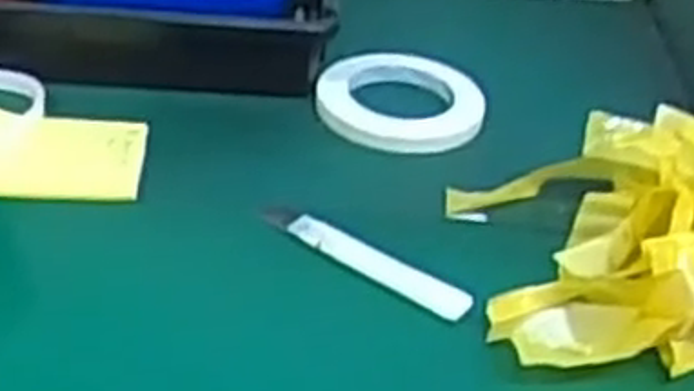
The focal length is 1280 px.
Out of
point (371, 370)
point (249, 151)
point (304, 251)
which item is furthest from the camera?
point (249, 151)

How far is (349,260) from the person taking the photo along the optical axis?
0.75m

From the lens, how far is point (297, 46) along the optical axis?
2.976ft

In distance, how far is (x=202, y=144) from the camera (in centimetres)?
84.9

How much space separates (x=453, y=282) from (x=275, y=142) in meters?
0.19

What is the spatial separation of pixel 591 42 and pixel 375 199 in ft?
1.13

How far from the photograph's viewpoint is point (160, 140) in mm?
847

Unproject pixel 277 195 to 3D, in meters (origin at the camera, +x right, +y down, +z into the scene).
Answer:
(-0.044, 0.000, 0.803)

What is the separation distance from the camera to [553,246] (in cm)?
80.3

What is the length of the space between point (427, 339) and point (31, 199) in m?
0.26

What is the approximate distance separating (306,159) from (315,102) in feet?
0.22

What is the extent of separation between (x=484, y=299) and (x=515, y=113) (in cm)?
25.5

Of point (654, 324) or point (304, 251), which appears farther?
point (304, 251)

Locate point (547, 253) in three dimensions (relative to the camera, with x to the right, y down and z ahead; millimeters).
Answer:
(123, 36, 793)

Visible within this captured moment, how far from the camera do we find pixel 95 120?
33.38 inches

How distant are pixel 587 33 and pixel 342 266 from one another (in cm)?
43.2

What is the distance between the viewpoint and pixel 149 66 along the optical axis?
0.94m

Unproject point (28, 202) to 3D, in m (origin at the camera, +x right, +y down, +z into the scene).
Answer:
(-0.194, 0.004, 0.768)

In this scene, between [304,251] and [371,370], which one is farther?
[304,251]

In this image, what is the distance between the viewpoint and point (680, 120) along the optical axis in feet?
2.63

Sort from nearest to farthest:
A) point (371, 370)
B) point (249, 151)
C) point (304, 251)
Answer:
point (371, 370), point (304, 251), point (249, 151)

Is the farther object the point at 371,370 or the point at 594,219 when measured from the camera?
the point at 594,219

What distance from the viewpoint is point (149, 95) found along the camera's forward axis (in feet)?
2.87
